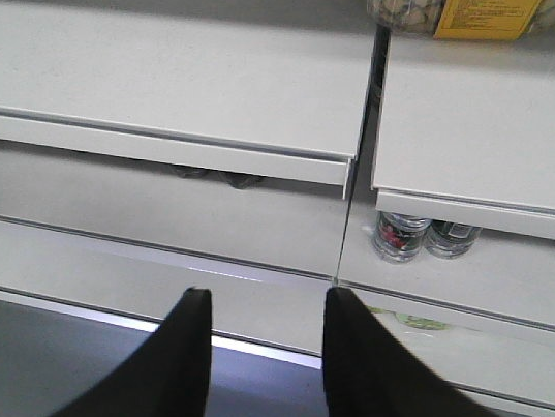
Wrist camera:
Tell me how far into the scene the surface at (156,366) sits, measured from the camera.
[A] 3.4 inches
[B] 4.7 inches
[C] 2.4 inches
A
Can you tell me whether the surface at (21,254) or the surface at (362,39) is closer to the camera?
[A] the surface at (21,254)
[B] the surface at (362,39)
B
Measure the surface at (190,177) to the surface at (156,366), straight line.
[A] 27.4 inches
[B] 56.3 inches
A
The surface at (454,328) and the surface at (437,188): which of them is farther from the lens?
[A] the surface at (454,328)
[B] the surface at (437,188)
A
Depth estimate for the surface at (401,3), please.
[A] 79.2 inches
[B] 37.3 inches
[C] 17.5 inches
C
